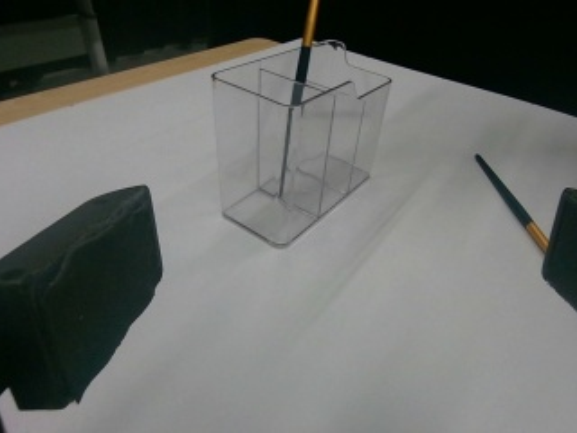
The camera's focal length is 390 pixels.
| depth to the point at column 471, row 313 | 9 inches |
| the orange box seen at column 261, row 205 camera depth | not visible |
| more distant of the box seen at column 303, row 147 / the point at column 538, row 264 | the point at column 538, row 264 |
